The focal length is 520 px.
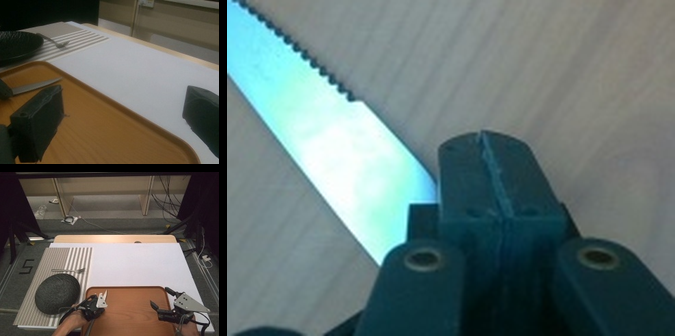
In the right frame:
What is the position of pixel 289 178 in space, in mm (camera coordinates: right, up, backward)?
(-37, -2, -118)

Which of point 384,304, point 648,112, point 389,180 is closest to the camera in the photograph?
point 384,304

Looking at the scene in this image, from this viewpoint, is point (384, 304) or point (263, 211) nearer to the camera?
point (384, 304)

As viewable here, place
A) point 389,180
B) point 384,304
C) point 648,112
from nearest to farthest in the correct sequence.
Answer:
point 384,304 → point 389,180 → point 648,112

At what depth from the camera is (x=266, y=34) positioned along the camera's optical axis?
0.399ft

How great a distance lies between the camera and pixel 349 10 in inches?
4.87

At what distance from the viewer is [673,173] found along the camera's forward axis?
112mm

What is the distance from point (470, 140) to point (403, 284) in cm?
5.0

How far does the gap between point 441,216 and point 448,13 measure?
63 mm

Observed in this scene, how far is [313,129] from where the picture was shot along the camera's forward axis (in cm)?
9.8

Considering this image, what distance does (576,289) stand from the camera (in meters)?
0.066

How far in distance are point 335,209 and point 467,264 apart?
34 mm

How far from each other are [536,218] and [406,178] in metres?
0.028

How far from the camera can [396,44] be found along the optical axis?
4.78 inches

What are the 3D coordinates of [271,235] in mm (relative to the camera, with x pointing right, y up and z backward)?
(-41, -15, -116)

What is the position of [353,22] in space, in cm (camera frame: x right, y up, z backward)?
(-2.4, 3.6, -12.3)

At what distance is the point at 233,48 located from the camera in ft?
0.398

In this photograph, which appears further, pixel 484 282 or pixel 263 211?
pixel 263 211

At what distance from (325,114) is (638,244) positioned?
0.070 m

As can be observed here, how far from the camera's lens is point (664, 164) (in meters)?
0.113

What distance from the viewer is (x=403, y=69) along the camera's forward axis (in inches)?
4.73

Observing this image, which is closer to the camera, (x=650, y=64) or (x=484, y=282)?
(x=484, y=282)
